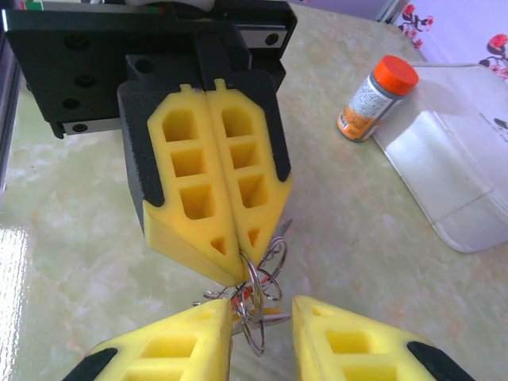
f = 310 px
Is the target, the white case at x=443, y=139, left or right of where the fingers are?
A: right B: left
A
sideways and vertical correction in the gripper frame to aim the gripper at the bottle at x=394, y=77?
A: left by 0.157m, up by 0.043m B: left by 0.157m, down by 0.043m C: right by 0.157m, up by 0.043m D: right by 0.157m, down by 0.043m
C
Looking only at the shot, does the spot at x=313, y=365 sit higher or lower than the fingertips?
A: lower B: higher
A
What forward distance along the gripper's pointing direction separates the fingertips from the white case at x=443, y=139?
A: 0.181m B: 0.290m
B
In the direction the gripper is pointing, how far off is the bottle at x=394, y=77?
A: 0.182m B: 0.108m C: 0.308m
C
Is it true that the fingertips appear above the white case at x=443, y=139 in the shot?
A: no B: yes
A
